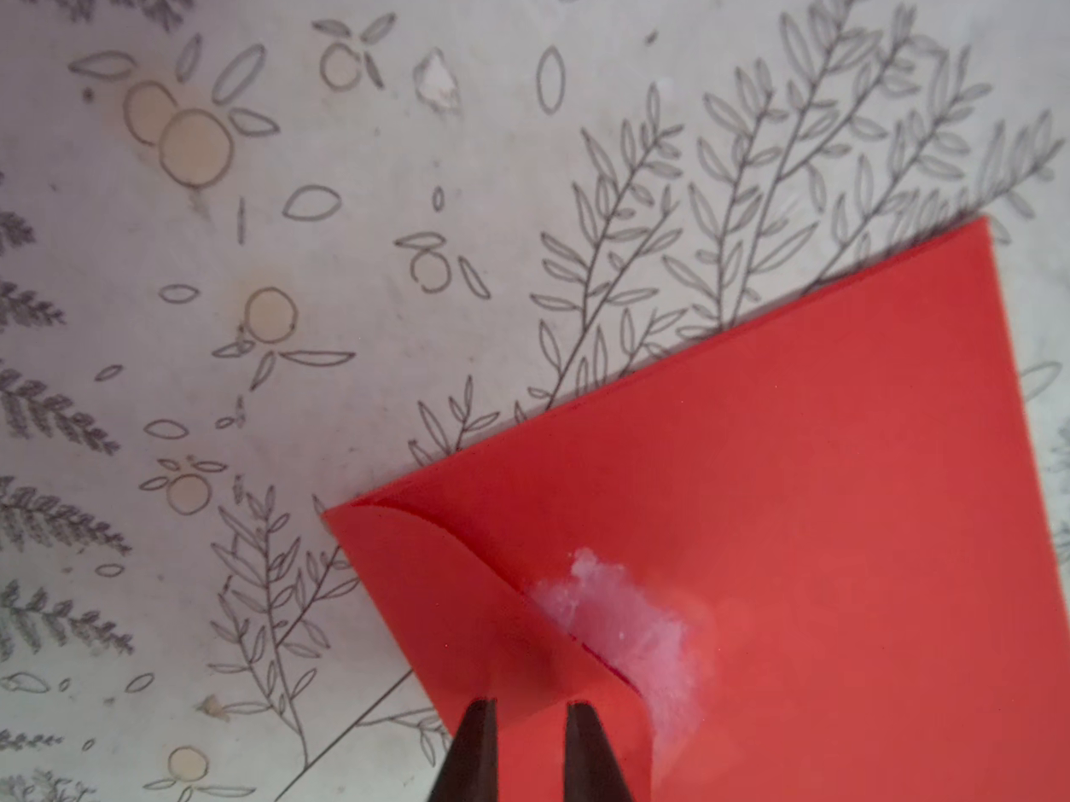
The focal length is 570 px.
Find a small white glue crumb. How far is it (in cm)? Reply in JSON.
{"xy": [596, 604], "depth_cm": 9.4}
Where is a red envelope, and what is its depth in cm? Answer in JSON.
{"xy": [795, 487], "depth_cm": 8.8}
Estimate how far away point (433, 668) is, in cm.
10.0
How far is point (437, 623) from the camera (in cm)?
9.7
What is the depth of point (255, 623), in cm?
10.0
